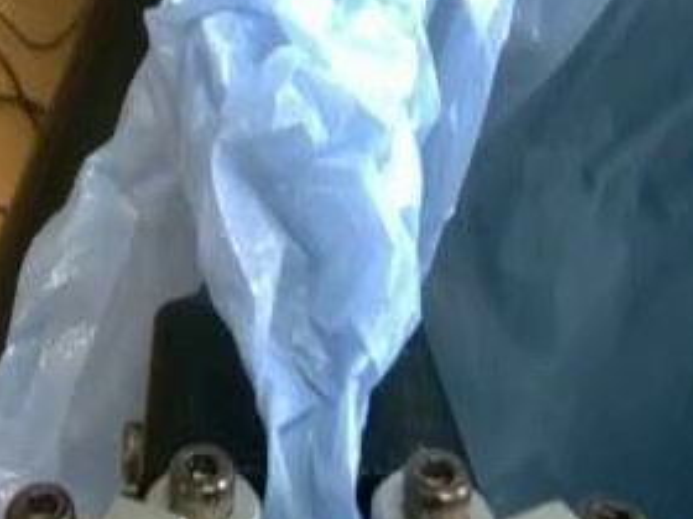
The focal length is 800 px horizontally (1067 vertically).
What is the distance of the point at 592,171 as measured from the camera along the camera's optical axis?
18.8cm

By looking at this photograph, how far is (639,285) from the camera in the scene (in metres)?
0.200

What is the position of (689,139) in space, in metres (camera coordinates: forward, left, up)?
(0.184, -0.071, 0.019)

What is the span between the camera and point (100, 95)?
370mm

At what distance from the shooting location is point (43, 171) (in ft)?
1.318

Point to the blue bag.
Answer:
(340, 181)

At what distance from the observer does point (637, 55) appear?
17.6 cm

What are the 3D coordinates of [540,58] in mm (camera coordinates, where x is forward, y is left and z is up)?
(161, -36, 28)

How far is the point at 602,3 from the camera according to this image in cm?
15.2

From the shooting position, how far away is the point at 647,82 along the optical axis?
0.588ft

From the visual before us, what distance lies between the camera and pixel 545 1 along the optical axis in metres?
0.151
